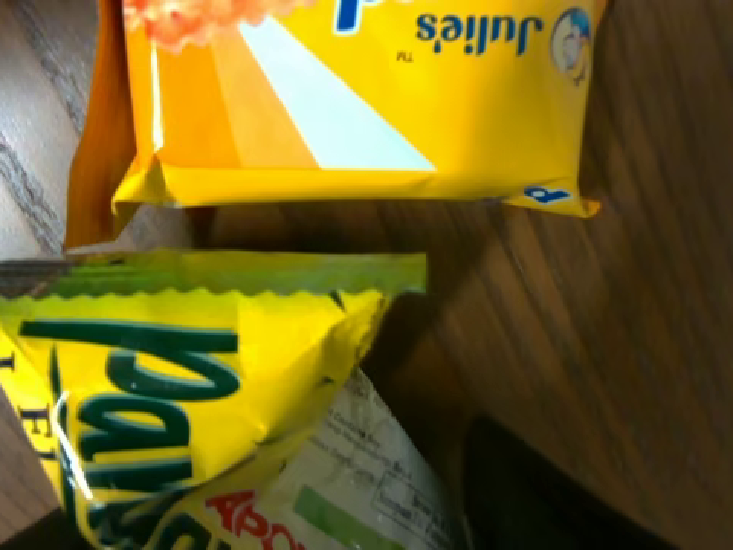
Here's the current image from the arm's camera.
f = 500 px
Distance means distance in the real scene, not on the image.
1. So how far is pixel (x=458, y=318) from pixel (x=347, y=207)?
Around 3.0 centimetres
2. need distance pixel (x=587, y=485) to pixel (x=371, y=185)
Around 8.7 centimetres
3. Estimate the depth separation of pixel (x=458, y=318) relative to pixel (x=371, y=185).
Around 3.2 centimetres
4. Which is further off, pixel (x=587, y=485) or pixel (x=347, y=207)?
Pixel (x=587, y=485)
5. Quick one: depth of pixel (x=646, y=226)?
Around 9.4 centimetres
